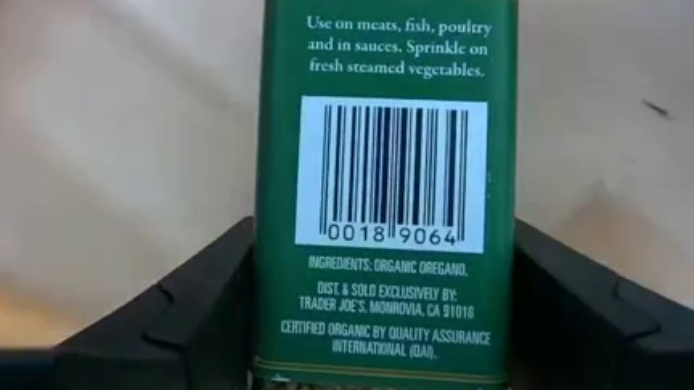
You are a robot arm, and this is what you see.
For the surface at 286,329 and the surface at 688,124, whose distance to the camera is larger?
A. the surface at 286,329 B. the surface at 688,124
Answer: B
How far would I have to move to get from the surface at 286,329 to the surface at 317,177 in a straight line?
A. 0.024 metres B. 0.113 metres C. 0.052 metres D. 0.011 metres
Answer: A
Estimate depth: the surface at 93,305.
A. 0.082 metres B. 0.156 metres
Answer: B
